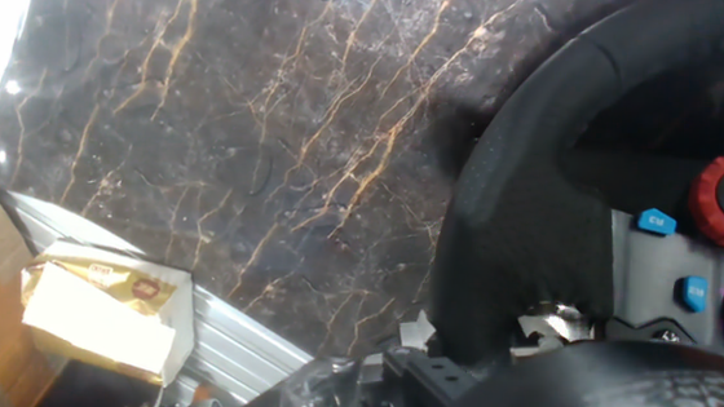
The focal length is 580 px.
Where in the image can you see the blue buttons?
[654, 221]

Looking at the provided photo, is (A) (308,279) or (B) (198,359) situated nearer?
(A) (308,279)

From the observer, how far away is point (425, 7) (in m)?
0.331

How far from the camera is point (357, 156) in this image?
39.0cm

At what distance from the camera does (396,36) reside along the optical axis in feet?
1.124

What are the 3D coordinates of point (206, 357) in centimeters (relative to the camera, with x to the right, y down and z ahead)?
(-14.1, 13.9, 53.2)

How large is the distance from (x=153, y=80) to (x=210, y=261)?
150 mm

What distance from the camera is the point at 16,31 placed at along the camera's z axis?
15.51 inches

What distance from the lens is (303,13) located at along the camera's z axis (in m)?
0.347

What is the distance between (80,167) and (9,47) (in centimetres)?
9.4

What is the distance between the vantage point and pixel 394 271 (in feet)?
1.426

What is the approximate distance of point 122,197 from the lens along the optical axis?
451 millimetres

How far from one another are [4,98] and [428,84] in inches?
11.97

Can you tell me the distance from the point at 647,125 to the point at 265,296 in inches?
11.98

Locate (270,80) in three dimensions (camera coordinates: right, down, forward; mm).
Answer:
(-58, -78, 374)

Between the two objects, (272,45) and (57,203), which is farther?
(57,203)

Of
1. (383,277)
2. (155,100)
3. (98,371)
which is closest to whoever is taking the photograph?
(155,100)

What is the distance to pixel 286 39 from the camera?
0.357 m
